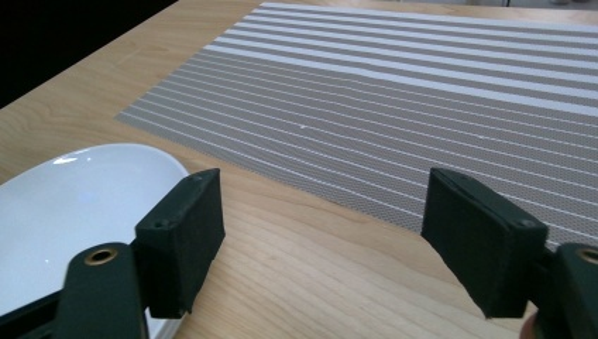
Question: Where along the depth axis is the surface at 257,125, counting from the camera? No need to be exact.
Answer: Looking through the camera, the surface at 257,125 is about 29 cm away.

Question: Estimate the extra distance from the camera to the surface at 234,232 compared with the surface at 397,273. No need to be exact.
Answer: From the viewpoint, the surface at 234,232 is farther than the surface at 397,273 by approximately 4 cm.

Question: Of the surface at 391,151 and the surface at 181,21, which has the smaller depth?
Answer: Of the surface at 391,151 and the surface at 181,21, nearest the camera position is the surface at 391,151.

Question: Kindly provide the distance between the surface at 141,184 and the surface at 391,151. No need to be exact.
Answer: The 3D distance between the surface at 141,184 and the surface at 391,151 comes to 20 cm.

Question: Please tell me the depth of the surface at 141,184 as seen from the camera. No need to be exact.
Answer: The distance from the camera to the surface at 141,184 is 24 cm.

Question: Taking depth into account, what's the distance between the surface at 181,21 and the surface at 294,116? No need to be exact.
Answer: The estimated distance from the surface at 294,116 to the surface at 181,21 is 32 cm.

